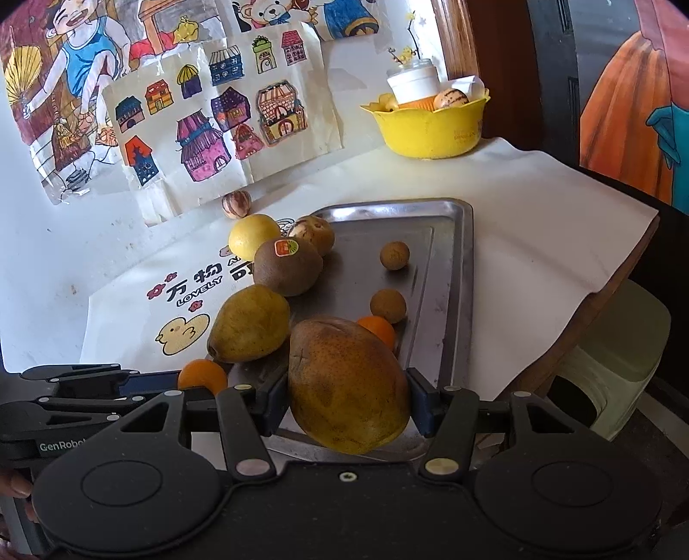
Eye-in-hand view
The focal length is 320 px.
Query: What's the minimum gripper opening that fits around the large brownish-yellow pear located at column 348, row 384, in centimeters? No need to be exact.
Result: 4
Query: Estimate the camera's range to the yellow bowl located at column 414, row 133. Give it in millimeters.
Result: 433
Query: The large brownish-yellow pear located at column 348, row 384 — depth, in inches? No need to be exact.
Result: 4
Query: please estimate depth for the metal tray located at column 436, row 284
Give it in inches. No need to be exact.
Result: 11
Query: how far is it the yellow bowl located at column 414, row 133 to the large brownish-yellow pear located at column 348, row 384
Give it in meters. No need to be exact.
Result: 0.44
